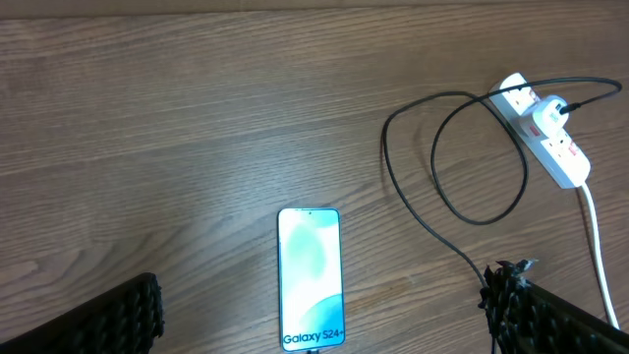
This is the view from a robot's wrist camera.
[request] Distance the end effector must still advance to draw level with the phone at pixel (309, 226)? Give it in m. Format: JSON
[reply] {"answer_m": 0.245}
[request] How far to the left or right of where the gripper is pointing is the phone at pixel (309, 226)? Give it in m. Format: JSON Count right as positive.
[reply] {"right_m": -0.007}
